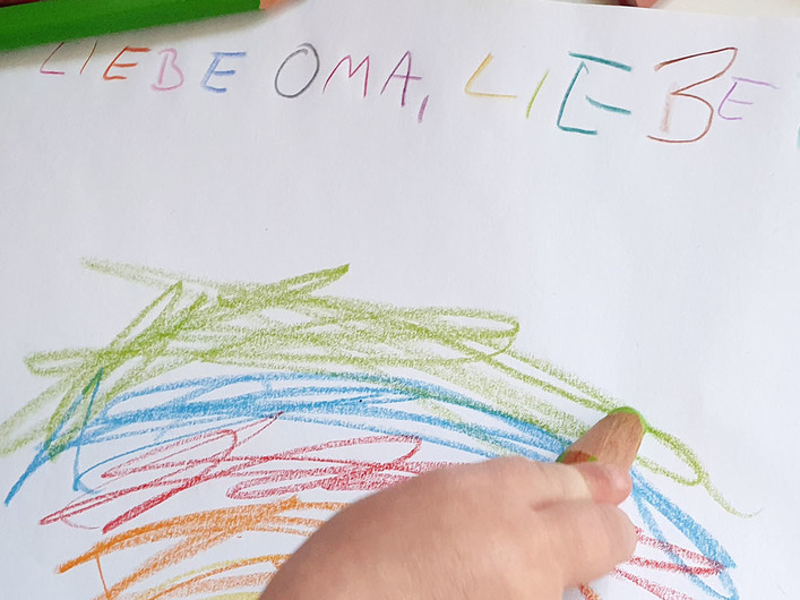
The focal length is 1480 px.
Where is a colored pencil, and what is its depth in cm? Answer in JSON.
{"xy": [609, 439], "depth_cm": 30.8}
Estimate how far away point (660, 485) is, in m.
0.315
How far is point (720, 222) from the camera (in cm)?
32.6
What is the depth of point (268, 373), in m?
0.334
